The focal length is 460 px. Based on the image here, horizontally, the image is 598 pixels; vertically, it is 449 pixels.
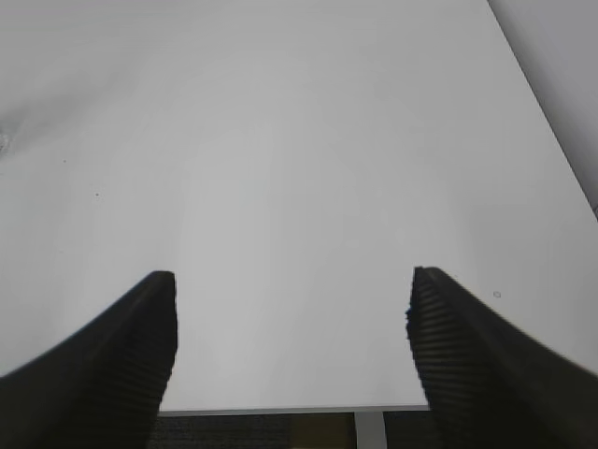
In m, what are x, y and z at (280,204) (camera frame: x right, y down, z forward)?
(-0.020, -0.003, 0.438)

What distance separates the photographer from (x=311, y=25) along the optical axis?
0.61 m

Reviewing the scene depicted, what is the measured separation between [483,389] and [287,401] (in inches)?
11.07

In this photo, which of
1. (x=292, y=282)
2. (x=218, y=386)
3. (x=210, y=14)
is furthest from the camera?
(x=210, y=14)

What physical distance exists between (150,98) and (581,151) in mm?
477

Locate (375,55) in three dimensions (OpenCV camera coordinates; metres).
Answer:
(0.093, -0.190, 0.579)

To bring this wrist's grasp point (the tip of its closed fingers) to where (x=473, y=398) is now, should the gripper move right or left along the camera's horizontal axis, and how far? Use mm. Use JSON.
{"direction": "right", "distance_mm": 33}

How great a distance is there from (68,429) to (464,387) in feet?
0.23

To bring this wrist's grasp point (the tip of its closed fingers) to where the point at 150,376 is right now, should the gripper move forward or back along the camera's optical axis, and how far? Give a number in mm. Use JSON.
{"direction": "back", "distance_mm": 21}

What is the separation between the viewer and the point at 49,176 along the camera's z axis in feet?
1.46

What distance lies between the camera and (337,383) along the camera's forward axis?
0.34 metres

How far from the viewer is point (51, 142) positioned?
469 mm

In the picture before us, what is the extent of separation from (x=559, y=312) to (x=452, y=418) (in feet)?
1.13

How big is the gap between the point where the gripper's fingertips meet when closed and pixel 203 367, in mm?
256

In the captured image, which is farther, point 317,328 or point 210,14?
point 210,14

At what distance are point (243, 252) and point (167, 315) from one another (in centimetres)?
29.6

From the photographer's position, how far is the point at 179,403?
333 millimetres

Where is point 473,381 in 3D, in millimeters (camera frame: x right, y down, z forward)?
(32, 32, 85)

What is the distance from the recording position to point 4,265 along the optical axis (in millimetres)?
388

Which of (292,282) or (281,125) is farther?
(281,125)

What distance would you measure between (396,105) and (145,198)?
11.57 inches

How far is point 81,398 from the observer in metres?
0.07

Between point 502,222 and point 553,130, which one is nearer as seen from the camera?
point 502,222

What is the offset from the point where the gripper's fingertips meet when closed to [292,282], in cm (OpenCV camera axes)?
(-0.6, 3.9, 26.9)

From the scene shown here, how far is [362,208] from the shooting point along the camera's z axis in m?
0.44

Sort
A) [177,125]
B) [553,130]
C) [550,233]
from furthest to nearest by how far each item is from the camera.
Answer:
1. [553,130]
2. [177,125]
3. [550,233]

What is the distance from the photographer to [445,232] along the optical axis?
1.403ft
